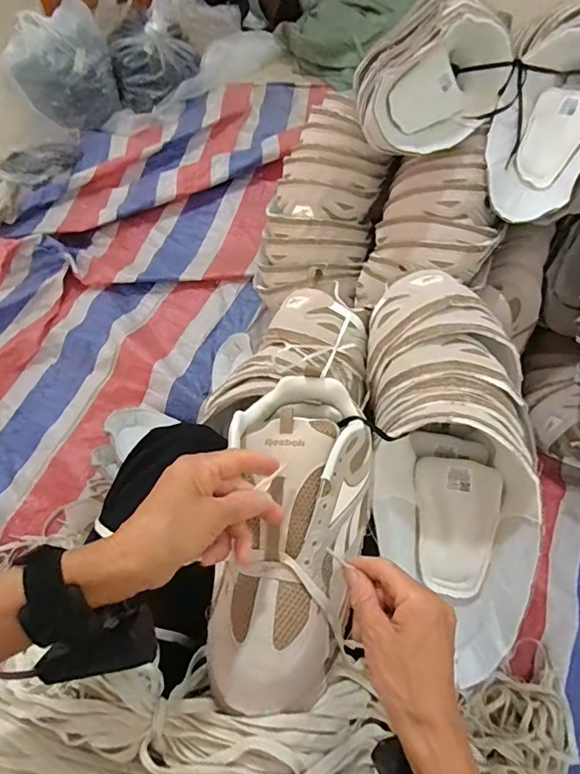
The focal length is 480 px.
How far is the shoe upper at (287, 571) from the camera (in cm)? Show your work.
Endpoints: (308, 377), (273, 714)
Actual size ≈ 27.7 cm
Size in pixels = sqrt((308 - 273)^2 + (714 - 377)^2) = 339 px
Depth = focal length * actual size / size in pixels = 480 * 27.7 / 339 = 39.2 cm
